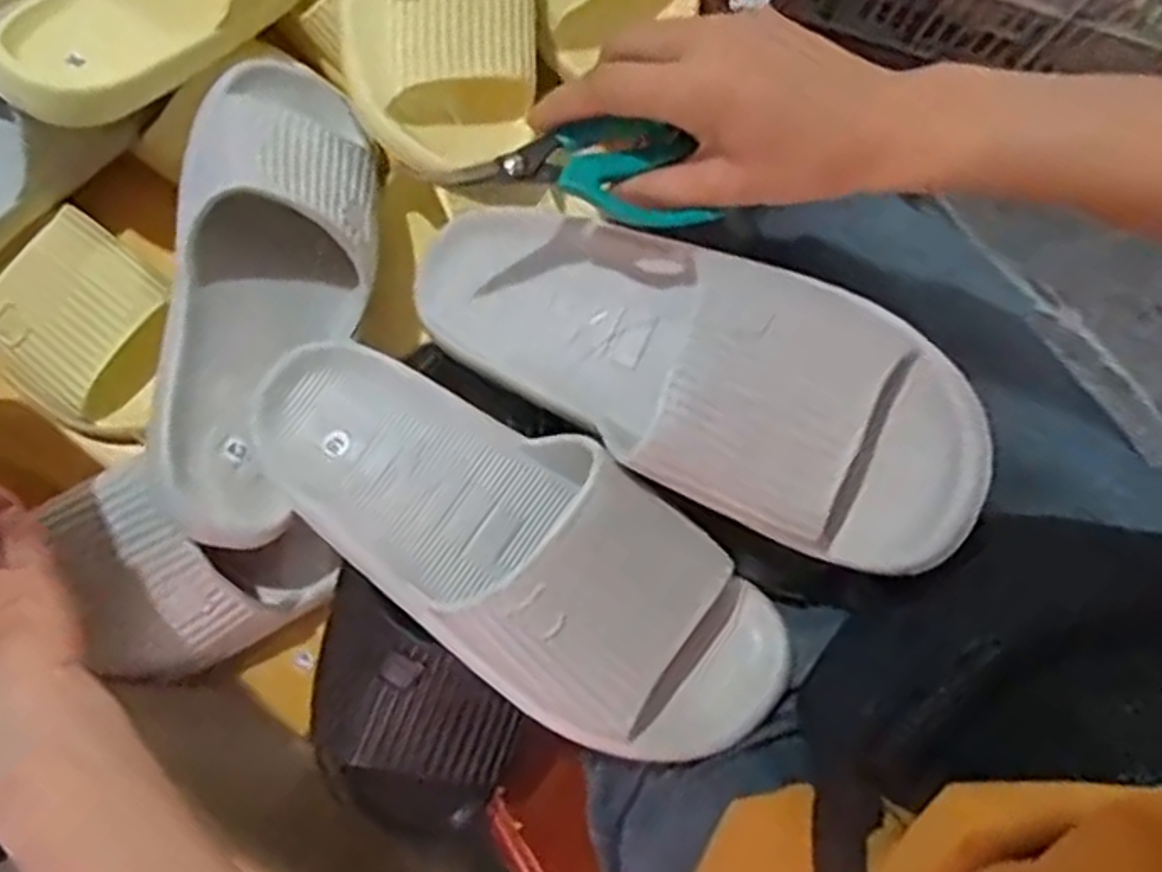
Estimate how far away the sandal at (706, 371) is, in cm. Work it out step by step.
Opposite edges: (433, 240), (986, 503)
Actual size ≈ 27.6 cm
Size in the image = √((986 - 433)² + (503 - 240)²) = 612 px
Focal length ≈ 960 px
Depth = focal length × actual size / size in the image = 960 × 27.6 / 612 = 43.3 cm
